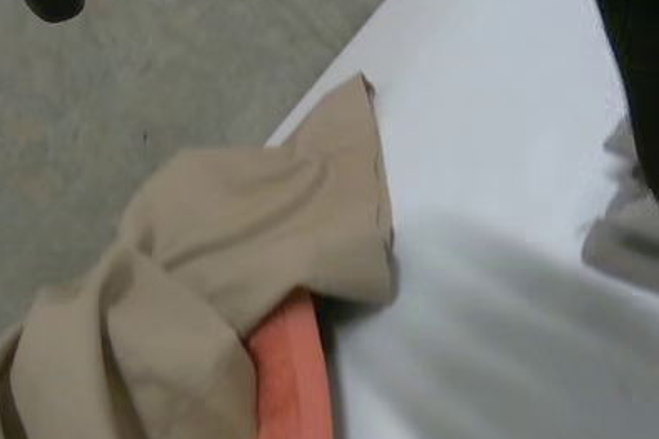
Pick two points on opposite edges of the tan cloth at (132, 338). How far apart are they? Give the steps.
Actual span ≈ 11.3 cm
Edge pixels: (64, 287), (255, 430)
Span in the image = sqrt((255 - 64)^2 + (430 - 287)^2) = 239 px
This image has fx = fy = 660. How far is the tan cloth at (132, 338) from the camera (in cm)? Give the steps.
Depth = focal length * actual span / span in the image = 660 * 11.3 / 239 = 31.2 cm
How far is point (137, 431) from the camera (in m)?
0.288
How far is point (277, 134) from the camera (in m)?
0.689
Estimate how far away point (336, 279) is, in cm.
32.2
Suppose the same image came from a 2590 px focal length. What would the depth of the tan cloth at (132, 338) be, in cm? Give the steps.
Depth = focal length * actual span / span in the image = 2590 * 11.3 / 239 = 122.5 cm
